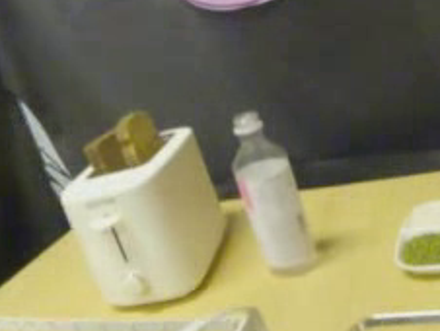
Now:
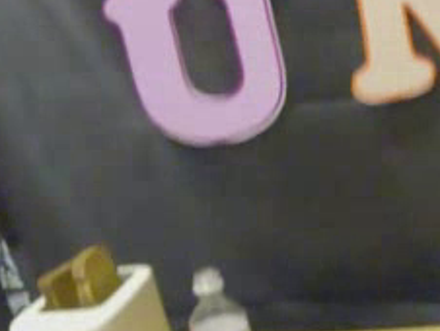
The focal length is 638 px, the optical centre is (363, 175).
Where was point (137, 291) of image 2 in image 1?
[179, 148]
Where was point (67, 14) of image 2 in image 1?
out of view
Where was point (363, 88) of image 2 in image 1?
out of view
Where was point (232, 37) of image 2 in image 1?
out of view
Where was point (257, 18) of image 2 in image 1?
out of view
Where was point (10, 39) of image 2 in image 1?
out of view
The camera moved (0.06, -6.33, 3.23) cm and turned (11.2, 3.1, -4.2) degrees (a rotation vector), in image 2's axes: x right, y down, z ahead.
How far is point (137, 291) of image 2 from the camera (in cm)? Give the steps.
Match in image 1: (179, 148)
Lens distortion: too large to triangulate
Depth ≈ 66.0 cm
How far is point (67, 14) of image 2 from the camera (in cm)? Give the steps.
Match in image 1: out of view, so can't triangulate
Depth ≈ 91.9 cm
